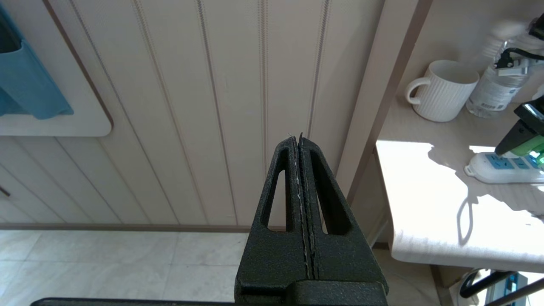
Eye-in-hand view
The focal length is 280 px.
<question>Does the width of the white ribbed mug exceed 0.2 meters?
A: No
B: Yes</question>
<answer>A</answer>
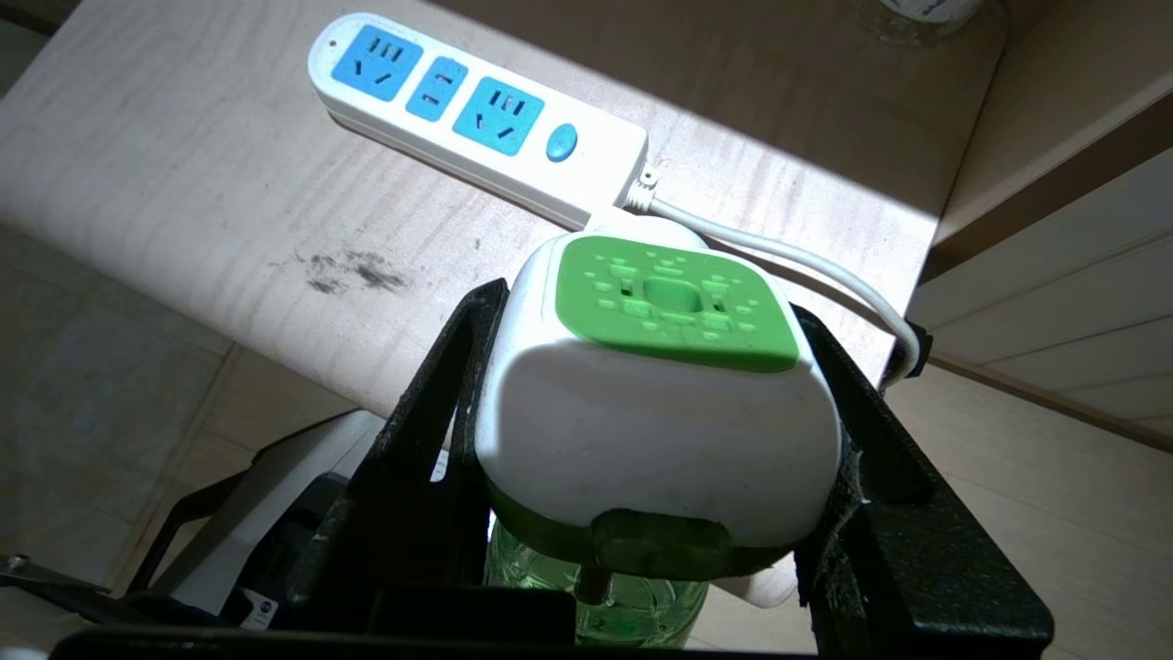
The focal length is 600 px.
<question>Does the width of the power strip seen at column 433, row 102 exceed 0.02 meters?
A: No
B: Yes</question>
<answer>B</answer>
